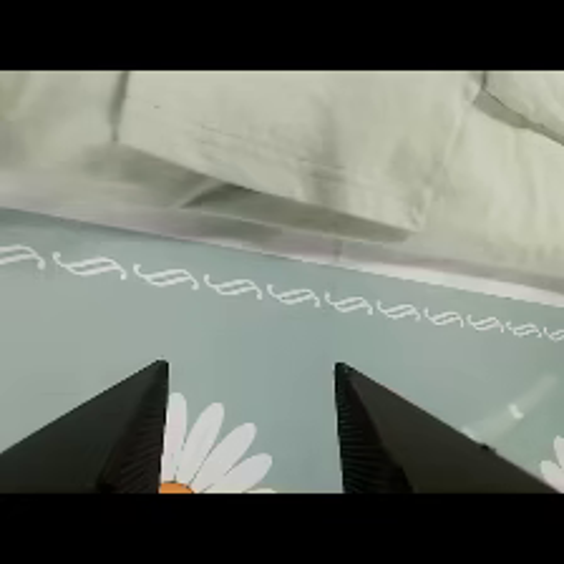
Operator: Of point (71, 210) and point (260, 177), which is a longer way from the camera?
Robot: Point (260, 177)
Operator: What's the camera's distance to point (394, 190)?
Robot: 34.2 centimetres
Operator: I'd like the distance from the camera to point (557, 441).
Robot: 41.0 centimetres
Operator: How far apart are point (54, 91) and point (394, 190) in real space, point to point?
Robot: 18.6 centimetres
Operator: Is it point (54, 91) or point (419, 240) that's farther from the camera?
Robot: Point (419, 240)
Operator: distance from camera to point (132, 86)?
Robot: 27.2 centimetres
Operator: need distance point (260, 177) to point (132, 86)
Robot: 7.4 centimetres
